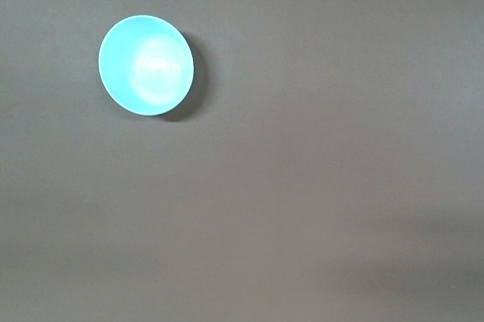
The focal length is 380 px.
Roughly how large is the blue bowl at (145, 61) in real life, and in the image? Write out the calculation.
Real size: about 12.1 cm
Edge pixels: (110, 29), (181, 101)
Apparent size = sqrt((181 - 110)^2 + (101 - 29)^2) = 101 px
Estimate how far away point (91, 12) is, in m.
0.505
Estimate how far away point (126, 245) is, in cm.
57.4
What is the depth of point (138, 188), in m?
0.554
